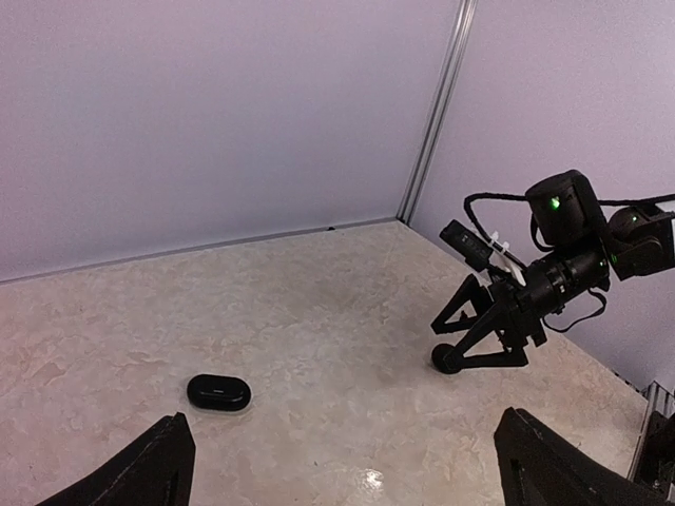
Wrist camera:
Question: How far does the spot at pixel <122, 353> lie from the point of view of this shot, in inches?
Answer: 14.7

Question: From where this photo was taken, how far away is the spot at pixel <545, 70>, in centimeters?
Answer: 63.1

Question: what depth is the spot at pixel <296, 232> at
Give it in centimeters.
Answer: 77.4

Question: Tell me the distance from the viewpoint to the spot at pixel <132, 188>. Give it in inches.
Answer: 20.0

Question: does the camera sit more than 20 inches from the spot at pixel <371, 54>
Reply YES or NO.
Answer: YES

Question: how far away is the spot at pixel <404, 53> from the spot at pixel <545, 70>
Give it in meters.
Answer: 0.305

